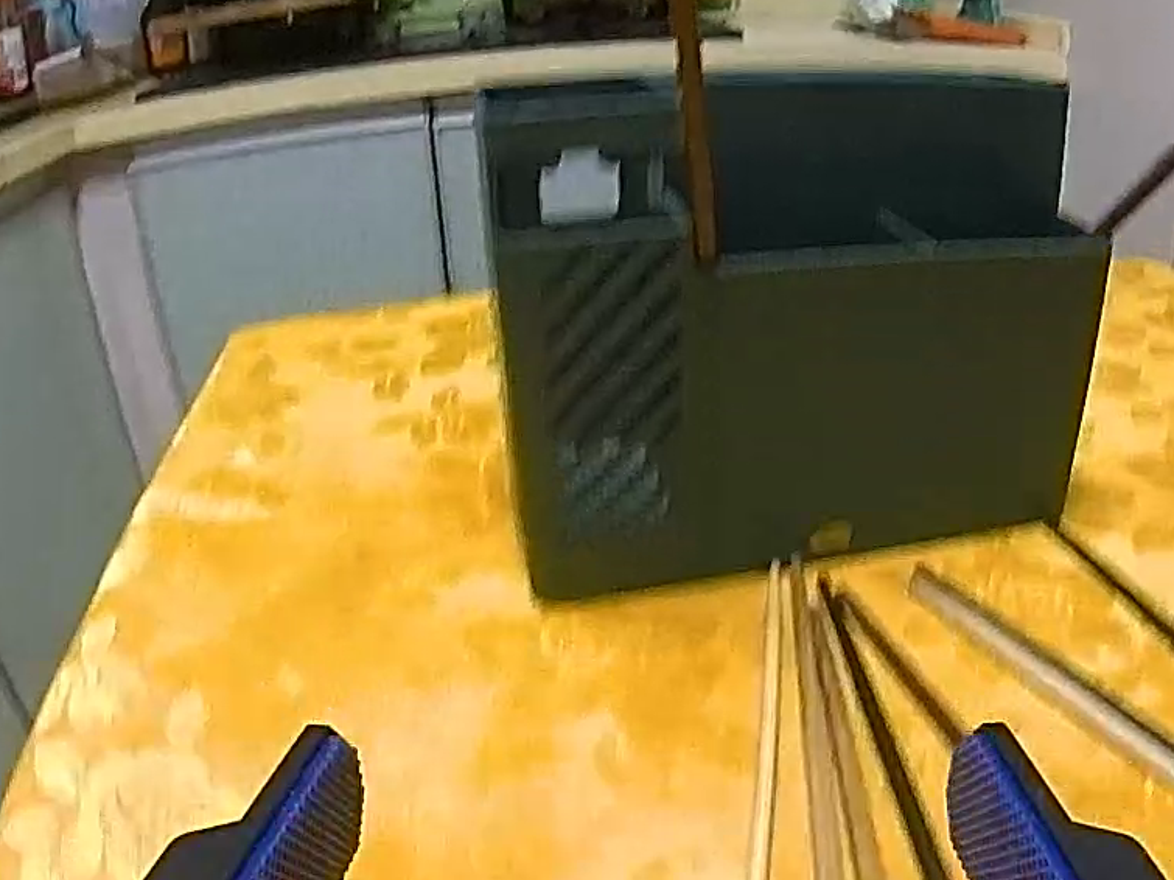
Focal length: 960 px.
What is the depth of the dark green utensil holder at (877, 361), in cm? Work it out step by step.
True size ~ 16.3 cm
Edges: (782, 75), (829, 553)
Size in pixels = sqrt((829 - 782)**2 + (553 - 75)**2) = 480 px
Depth = focal length * true size / size in pixels = 960 * 16.3 / 480 = 32.6 cm
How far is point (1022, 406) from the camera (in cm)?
32.0
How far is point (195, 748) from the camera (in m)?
0.27
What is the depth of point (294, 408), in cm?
46.1
